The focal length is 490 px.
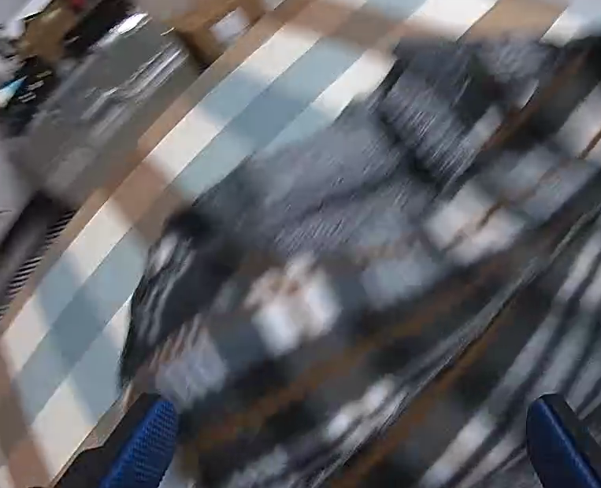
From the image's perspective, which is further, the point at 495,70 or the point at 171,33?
the point at 171,33

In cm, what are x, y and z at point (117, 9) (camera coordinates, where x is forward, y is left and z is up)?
(97.7, 43.5, 54.5)

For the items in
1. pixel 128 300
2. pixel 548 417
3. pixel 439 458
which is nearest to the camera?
pixel 548 417

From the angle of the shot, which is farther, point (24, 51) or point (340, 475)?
point (24, 51)

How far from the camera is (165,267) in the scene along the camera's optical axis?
1.007 feet

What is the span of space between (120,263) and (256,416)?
0.741 feet

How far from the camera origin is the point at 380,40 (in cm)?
38.9

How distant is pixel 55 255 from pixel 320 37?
0.342m

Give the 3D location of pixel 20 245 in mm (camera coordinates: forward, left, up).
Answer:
(1304, 860, 7)

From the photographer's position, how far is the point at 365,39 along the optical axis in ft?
1.304

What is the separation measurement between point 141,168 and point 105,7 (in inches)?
30.92

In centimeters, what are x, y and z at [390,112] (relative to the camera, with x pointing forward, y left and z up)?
(32.0, -6.0, 9.0)

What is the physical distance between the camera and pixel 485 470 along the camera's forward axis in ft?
0.623

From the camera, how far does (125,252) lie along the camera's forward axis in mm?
404

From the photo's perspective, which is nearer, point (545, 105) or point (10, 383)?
point (545, 105)

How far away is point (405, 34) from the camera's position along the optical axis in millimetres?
379

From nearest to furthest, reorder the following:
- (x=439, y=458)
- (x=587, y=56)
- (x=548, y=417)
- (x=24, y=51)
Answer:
(x=548, y=417)
(x=439, y=458)
(x=587, y=56)
(x=24, y=51)

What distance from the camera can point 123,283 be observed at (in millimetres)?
387

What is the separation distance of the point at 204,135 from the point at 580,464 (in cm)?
40.9

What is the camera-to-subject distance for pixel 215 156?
407 millimetres

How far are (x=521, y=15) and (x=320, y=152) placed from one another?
0.678ft

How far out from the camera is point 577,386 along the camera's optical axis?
193 mm

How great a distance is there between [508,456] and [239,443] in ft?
0.427
